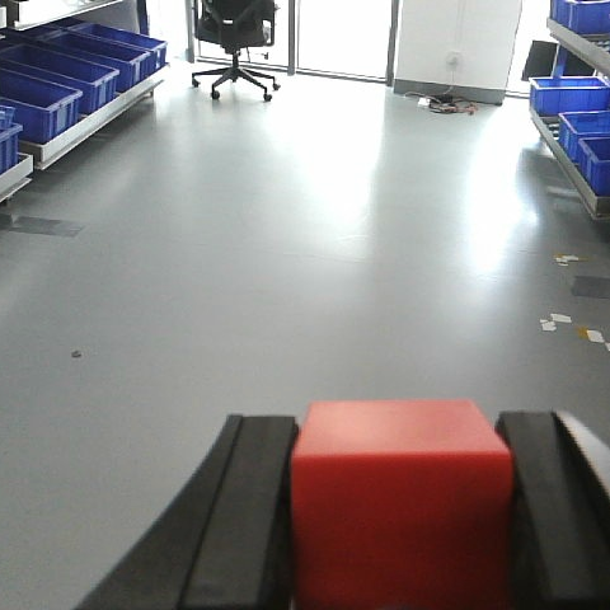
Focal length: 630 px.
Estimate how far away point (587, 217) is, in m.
3.079
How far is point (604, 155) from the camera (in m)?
2.938
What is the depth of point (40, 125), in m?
2.484
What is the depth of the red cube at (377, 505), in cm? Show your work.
Actual size ≈ 3.2 cm
Endpoints: (292, 505), (510, 505)
Apparent size = 510 − 292 = 218 px
Distance = focal length × actual size / apparent size = 630 × 3.2 / 218 = 9.2 cm
